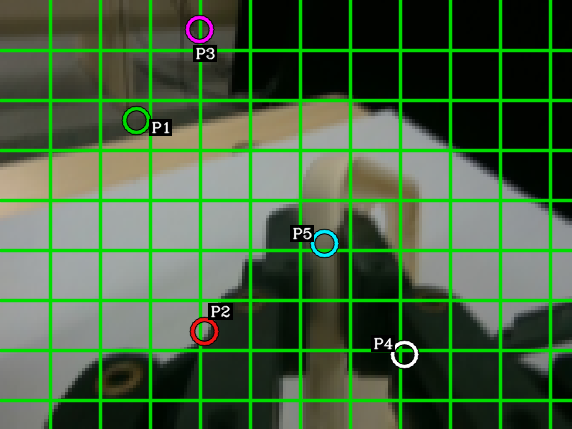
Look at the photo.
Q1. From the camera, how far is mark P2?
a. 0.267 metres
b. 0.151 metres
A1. a

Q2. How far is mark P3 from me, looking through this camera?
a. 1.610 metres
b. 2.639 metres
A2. a

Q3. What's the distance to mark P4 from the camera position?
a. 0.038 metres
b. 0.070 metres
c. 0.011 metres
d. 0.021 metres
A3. b

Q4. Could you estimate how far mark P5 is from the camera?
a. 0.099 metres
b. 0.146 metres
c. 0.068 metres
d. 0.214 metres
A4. a

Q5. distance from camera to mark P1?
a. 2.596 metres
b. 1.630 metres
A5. b

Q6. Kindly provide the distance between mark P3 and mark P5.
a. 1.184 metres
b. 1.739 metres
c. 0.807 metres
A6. b

